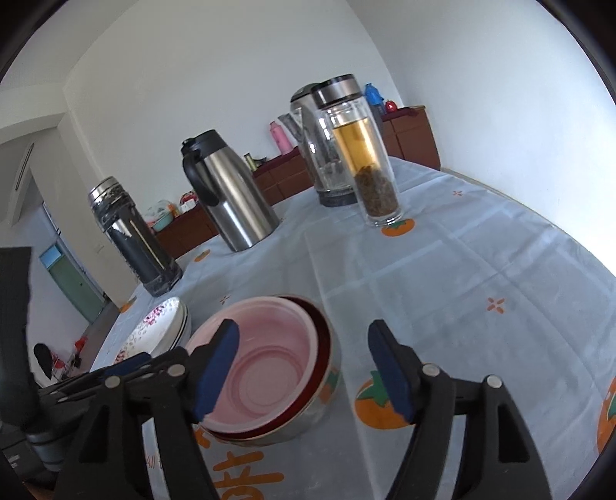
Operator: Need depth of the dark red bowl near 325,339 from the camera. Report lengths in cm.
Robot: Approximately 14.4 centimetres.
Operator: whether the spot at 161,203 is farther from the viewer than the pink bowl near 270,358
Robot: Yes.
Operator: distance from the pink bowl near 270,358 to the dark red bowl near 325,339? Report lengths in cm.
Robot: I'd say 7.1 centimetres.
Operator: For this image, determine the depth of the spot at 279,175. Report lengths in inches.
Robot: I'd say 80.1 inches.
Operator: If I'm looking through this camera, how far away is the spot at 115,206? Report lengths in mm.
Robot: That's 411 millimetres.
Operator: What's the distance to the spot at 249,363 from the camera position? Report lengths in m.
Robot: The spot at 249,363 sits about 0.194 metres away.
